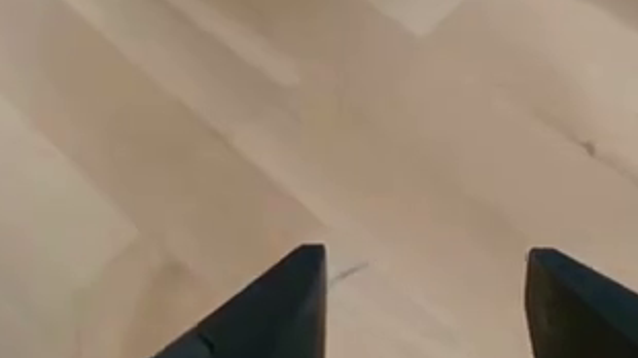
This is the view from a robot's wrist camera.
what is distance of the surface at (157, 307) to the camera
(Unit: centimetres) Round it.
about 24 centimetres
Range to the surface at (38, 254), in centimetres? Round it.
about 25 centimetres
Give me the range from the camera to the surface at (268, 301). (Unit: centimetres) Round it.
about 9 centimetres
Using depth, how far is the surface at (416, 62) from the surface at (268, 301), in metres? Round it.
about 0.22 metres
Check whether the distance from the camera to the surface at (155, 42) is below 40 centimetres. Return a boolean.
true
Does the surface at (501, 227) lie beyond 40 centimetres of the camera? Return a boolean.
false
